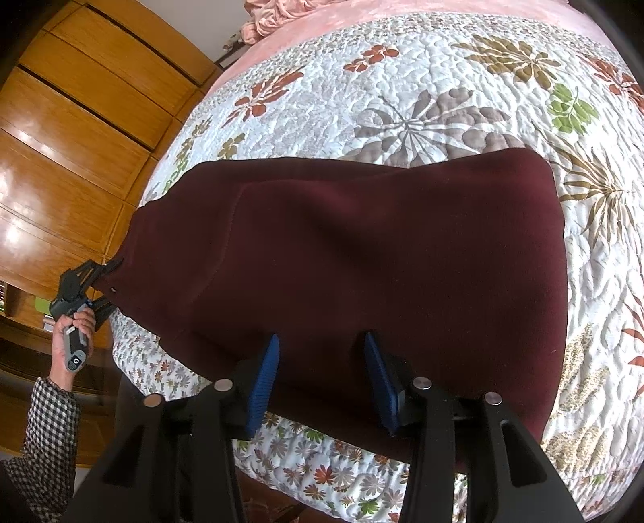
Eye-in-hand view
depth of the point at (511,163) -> 10.3 centimetres
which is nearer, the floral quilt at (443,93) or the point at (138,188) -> the floral quilt at (443,93)
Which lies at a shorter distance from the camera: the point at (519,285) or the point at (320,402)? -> the point at (519,285)
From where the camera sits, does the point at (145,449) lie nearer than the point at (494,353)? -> yes
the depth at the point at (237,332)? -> 15.5 centimetres
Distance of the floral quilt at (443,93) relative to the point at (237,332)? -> 26.6 centimetres
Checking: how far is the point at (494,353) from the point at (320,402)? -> 9.4 centimetres
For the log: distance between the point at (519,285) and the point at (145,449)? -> 15.4 centimetres
